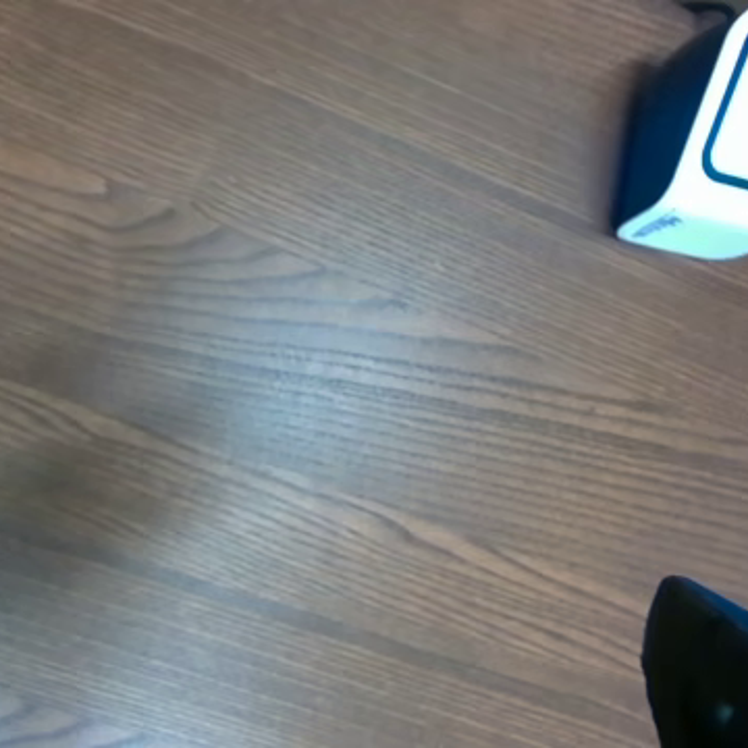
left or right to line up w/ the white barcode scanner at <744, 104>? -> right
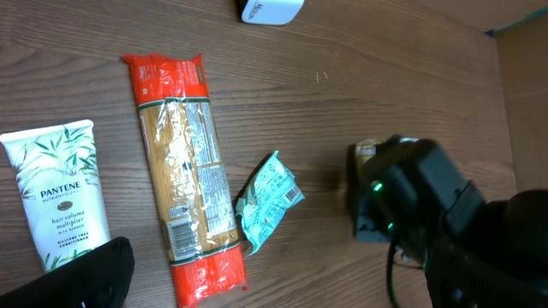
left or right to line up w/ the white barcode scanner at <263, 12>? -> left
